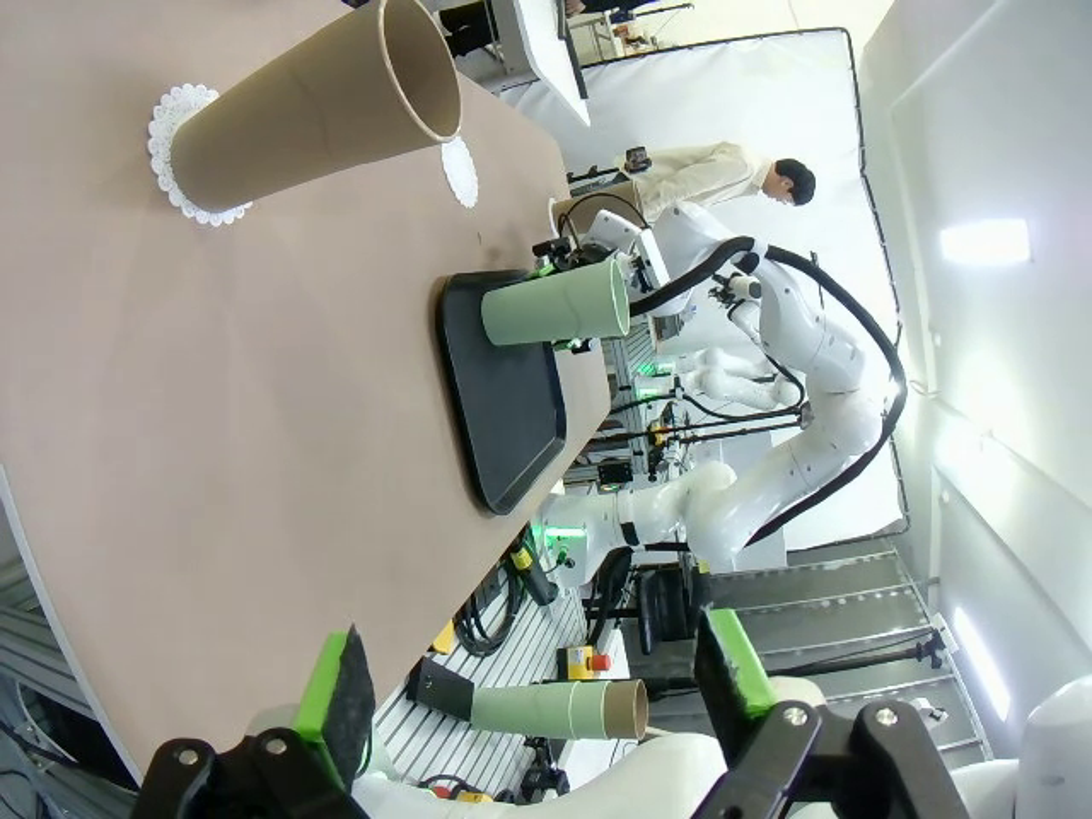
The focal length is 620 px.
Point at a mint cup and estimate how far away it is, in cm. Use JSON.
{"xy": [582, 302], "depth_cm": 65.4}
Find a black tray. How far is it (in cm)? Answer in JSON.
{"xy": [505, 388], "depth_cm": 73.3}
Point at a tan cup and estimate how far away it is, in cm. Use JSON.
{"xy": [365, 92], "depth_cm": 24.3}
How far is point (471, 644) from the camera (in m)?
0.86
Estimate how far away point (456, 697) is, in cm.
77.6
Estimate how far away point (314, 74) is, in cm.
24.3
